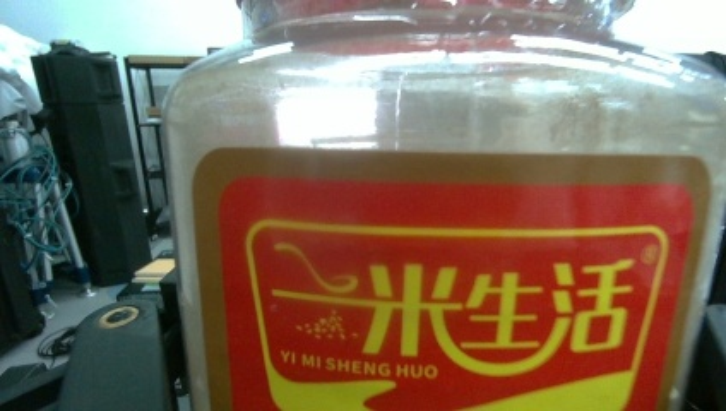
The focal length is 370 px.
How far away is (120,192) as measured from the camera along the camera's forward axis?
6.356ft

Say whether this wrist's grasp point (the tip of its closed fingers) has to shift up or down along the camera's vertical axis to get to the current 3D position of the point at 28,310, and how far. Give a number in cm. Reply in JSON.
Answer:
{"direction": "down", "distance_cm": 45.3}

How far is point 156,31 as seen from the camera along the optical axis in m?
2.526

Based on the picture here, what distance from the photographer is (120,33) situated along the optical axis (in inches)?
98.44

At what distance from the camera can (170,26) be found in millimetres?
2529

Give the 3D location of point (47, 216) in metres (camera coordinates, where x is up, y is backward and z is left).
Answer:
(-0.054, -1.698, 1.455)

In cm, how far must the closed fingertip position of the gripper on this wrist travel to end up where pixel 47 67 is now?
223.4

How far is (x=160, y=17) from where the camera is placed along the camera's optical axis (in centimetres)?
250.8

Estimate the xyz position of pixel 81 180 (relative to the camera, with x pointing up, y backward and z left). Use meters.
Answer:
(0.122, -1.834, 1.399)

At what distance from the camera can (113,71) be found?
1.863 m

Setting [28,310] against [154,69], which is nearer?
[28,310]

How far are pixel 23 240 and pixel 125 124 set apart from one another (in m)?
0.744

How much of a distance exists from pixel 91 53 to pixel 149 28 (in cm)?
89.6

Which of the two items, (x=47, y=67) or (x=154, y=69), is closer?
(x=47, y=67)

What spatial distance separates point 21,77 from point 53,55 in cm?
41.1

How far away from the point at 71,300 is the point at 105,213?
47.1 centimetres

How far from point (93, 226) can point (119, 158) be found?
376 millimetres

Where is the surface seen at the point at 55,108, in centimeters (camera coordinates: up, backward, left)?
(45.6, -173.9, 144.9)

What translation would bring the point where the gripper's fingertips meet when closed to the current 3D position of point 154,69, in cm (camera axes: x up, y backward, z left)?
(98.9, -255.1, 150.8)

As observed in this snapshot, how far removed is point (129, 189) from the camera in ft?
6.616

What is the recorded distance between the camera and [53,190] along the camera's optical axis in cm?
172.3

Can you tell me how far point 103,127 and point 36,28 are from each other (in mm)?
1308

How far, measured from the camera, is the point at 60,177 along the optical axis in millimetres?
1798
